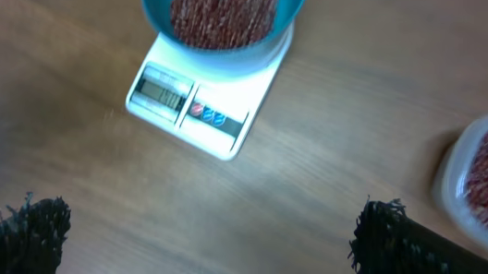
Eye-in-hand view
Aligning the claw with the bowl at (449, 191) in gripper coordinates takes 19.5cm right and 9.7cm down.
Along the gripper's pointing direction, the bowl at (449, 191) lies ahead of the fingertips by 12.6cm.
